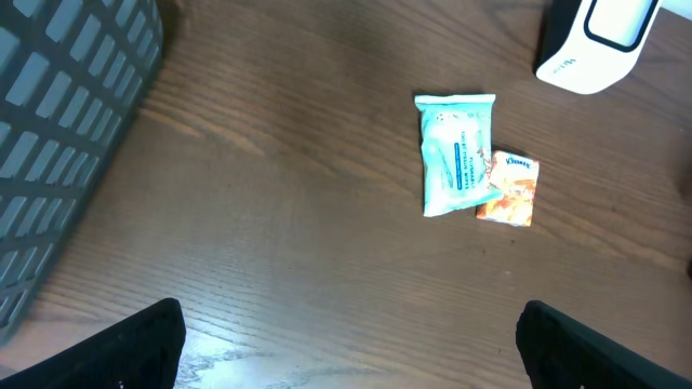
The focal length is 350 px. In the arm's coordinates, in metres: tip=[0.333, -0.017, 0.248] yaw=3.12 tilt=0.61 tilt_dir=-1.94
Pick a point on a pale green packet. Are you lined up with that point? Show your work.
Pale green packet: pixel (455, 120)
Where the gripper would land if lowered vertically: (287, 258)
Offset right in the picture ≈ 0.168 m
Offset up in the picture ≈ 0.145 m
Picture right, in the arm's axes = (cos(yaw), sin(yaw)) = (cos(3.12), sin(3.12)) = (-1.000, 0.022)
Picture up, in the arm's axes = (-sin(yaw), cos(yaw)) = (-0.022, -1.000)
Move = offset right * picture right + offset up * picture up = 0.168 * (-1.000, 0.022) + 0.145 * (-0.022, -1.000) = (-0.171, -0.141) m
Target = tip + move = (0.333, -0.017) + (-0.171, -0.141) = (0.162, -0.158) m
Distance to move = sqrt((-0.171)^2 + (-0.141)^2) = 0.222 m
Lined up (within 0.02 m)? 0.222 >= 0.02, so no
